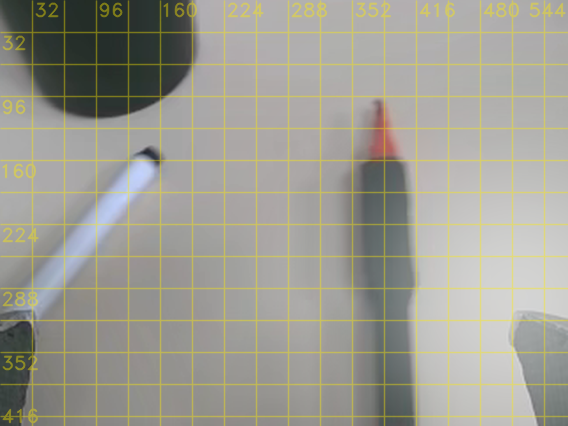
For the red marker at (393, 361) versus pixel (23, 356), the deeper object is the red marker at (393, 361).
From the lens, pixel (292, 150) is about 222 millimeters away.
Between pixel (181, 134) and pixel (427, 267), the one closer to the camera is pixel (427, 267).
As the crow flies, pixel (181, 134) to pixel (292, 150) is 38 millimeters.
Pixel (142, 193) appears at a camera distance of 215 millimeters.
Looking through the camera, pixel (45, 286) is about 192 millimeters away.
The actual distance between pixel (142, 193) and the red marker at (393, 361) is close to 94 millimeters.
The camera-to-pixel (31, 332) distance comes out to 99 millimeters.
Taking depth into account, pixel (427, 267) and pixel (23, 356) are 123 millimeters apart.
